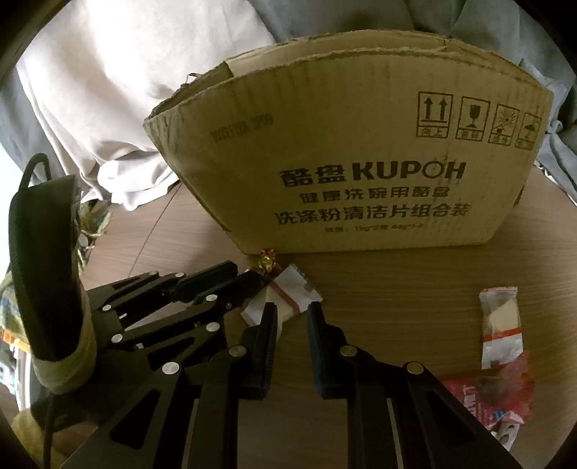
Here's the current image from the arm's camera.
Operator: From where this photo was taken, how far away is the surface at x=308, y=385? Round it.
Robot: The camera is separated from the surface at x=308, y=385 by 5 inches.
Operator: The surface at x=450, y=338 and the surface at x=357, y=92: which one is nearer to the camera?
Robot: Of the surface at x=450, y=338 and the surface at x=357, y=92, nearest the camera position is the surface at x=357, y=92.
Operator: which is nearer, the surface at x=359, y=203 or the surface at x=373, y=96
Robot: For the surface at x=359, y=203 versus the surface at x=373, y=96, closer to the camera is the surface at x=373, y=96.
